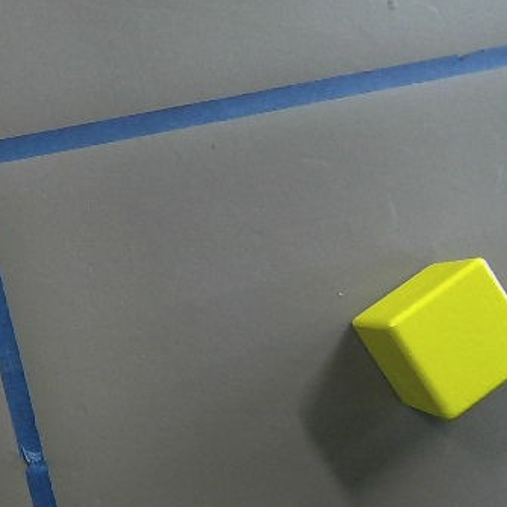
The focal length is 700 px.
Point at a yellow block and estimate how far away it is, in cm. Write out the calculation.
Position in the image: (447, 336)
Endpoints: (410, 280), (485, 394)
Size in the image = √((485 − 410)² + (394 − 280)²) = 136 px
Real size ≈ 6.0 cm
Depth = focal length × real size / size in the image = 700 × 6.0 / 136 = 30.9 cm
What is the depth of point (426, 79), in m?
0.330
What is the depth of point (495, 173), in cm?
33.6
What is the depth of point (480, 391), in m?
0.287
